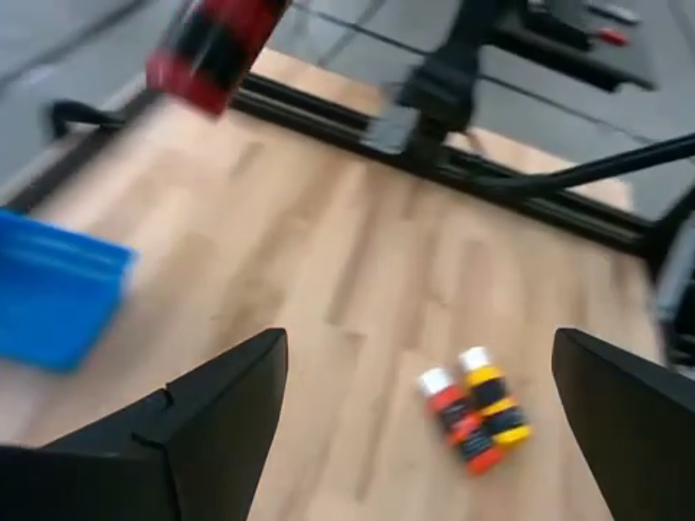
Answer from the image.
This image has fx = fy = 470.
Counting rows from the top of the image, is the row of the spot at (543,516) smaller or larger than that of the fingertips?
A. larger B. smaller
A
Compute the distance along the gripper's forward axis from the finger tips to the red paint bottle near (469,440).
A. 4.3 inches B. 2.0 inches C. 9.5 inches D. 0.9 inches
C
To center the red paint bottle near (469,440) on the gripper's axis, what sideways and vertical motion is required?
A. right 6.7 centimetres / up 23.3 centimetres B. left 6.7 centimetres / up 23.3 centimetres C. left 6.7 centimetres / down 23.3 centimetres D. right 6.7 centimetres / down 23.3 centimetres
D
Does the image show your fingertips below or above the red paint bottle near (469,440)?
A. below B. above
B
